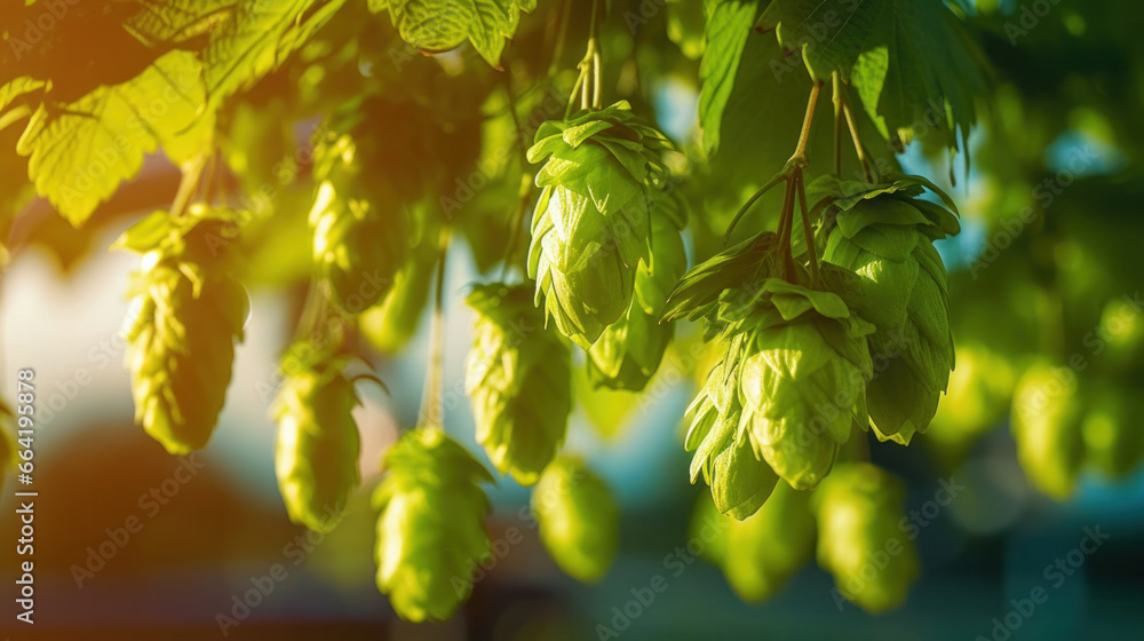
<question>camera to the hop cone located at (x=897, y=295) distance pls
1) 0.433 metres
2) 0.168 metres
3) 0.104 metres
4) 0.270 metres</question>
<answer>4)</answer>
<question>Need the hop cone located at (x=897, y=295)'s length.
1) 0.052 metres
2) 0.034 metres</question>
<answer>1)</answer>
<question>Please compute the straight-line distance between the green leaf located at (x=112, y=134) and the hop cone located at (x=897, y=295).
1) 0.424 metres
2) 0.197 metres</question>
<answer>2)</answer>
